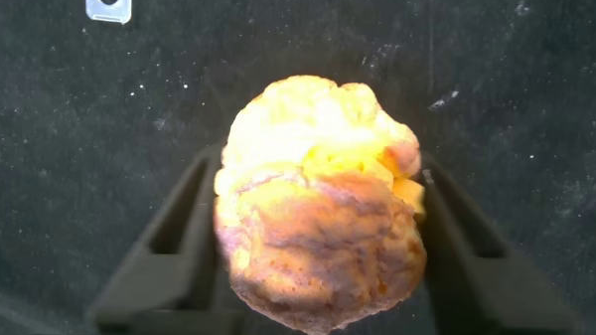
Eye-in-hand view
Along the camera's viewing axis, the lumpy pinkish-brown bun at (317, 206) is 3.1 inches out.
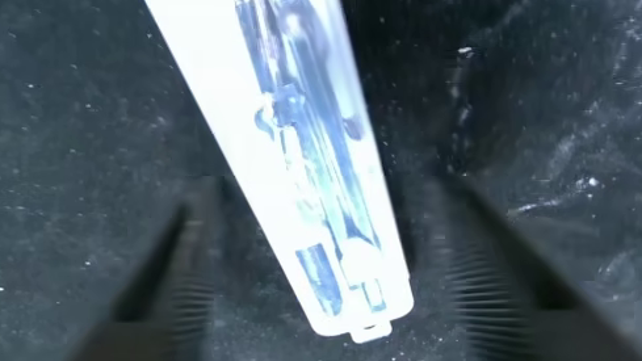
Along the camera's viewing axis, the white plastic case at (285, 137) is 4.1 inches out.
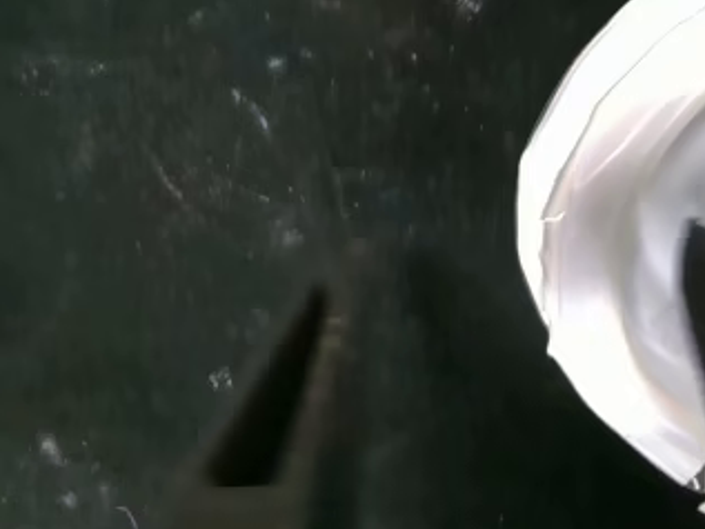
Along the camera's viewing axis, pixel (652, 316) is 4.9 inches out.
